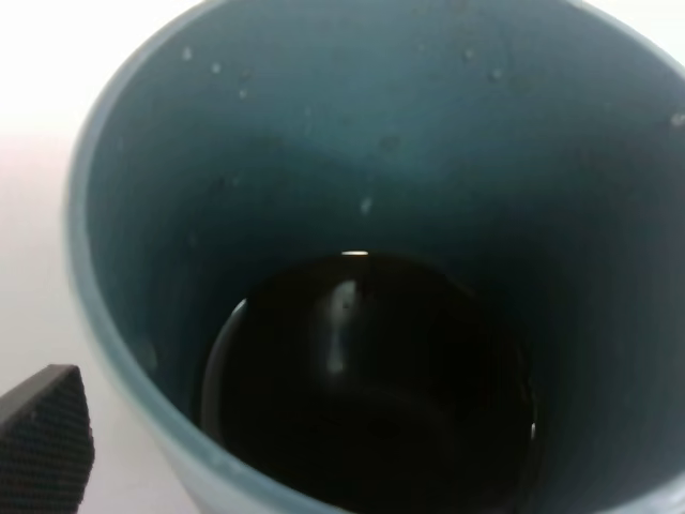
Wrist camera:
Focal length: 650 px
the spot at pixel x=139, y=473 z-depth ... 6.3 in
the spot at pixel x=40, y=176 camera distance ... 8.2 in
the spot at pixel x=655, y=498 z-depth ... 4.3 in
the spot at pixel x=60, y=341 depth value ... 7.0 in
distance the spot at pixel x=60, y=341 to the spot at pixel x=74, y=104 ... 3.6 in
